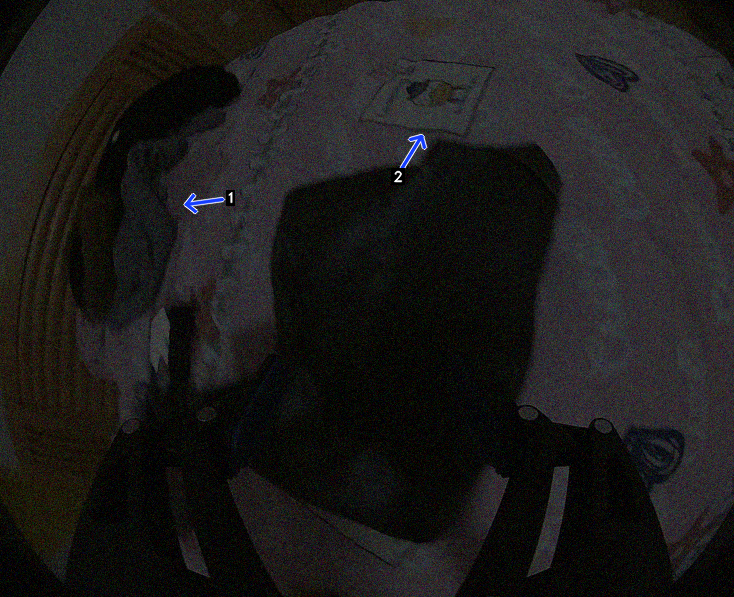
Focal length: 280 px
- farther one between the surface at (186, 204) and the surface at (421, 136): the surface at (186, 204)
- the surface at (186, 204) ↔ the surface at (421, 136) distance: 518 mm
